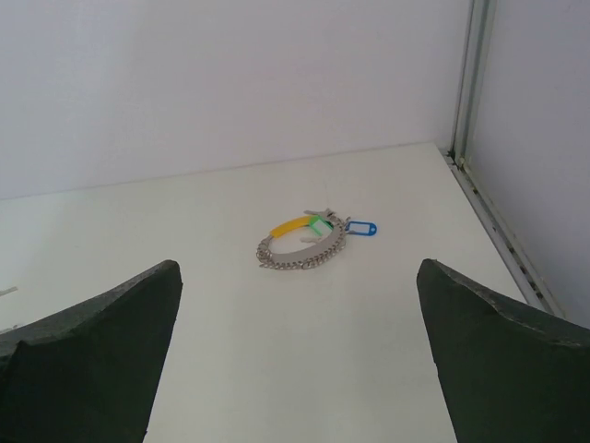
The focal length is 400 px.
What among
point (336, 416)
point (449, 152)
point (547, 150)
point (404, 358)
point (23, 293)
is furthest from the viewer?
point (449, 152)

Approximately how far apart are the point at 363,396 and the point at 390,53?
523 mm

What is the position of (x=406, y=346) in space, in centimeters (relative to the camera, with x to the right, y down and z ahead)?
(12.8, 14.4, 45.3)

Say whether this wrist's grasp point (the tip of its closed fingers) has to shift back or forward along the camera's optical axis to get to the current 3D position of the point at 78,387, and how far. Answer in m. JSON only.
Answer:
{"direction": "back", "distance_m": 0.068}

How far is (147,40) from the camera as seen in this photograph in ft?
2.04

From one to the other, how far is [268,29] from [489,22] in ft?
1.10

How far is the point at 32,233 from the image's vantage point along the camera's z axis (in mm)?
712

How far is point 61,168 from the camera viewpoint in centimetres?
77.1

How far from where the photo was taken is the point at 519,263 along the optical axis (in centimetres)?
53.6

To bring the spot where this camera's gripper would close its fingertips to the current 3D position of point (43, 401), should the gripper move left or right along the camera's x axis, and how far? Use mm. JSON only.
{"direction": "left", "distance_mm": 46}

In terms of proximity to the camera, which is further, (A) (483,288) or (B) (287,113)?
(B) (287,113)

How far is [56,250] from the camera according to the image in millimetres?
668

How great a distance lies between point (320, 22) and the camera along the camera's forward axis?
613 millimetres

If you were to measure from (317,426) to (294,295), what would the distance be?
0.17 m

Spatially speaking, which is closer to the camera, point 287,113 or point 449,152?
point 287,113

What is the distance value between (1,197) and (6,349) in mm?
926

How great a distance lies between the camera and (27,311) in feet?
1.89

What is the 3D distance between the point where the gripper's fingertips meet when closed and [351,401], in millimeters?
322

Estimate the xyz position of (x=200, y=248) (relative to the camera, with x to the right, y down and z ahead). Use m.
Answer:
(-0.148, 0.043, 0.624)

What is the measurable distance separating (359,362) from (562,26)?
1.444 ft

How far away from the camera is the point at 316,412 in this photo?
1.351ft

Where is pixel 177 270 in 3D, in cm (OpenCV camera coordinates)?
(-4.4, 1.8, 14.8)

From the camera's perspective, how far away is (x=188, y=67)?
653 mm

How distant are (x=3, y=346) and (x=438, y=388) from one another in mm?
425

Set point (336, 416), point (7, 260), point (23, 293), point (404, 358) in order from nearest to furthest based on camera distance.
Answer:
point (336, 416)
point (404, 358)
point (23, 293)
point (7, 260)

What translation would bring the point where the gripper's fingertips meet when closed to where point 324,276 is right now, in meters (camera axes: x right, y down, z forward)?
(0.040, 0.058, 0.398)
